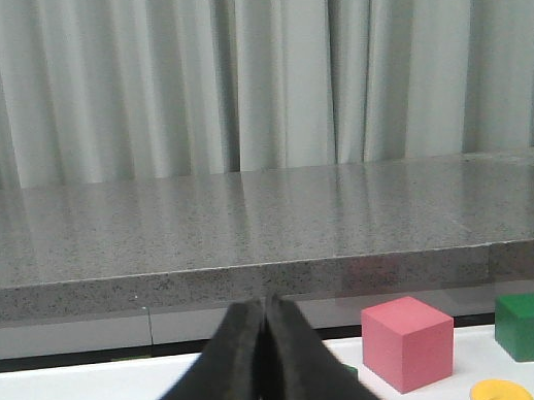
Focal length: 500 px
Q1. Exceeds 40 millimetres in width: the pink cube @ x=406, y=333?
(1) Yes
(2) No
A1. (1) Yes

